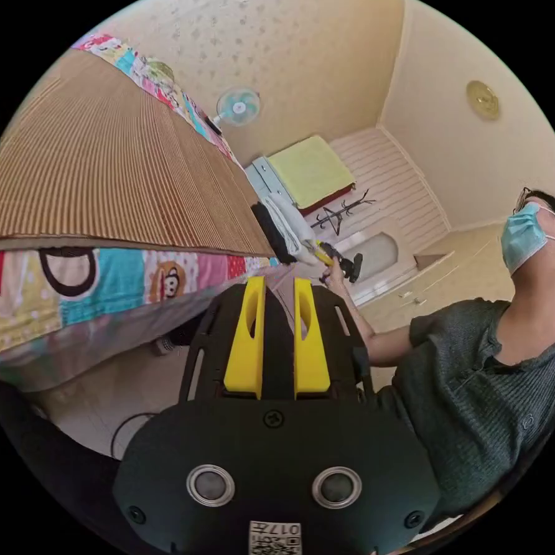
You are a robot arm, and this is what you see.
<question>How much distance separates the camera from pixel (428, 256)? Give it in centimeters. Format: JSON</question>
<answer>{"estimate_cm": 231.8}</answer>
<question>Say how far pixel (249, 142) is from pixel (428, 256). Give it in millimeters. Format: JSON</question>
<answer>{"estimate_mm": 3444}</answer>
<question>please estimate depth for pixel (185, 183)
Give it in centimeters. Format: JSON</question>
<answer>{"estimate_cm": 48.6}</answer>
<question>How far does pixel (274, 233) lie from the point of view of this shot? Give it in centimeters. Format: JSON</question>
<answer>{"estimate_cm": 112.1}</answer>
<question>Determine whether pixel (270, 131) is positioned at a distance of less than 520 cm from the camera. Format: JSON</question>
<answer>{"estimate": true}</answer>
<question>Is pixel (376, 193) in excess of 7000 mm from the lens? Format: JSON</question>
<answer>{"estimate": false}</answer>
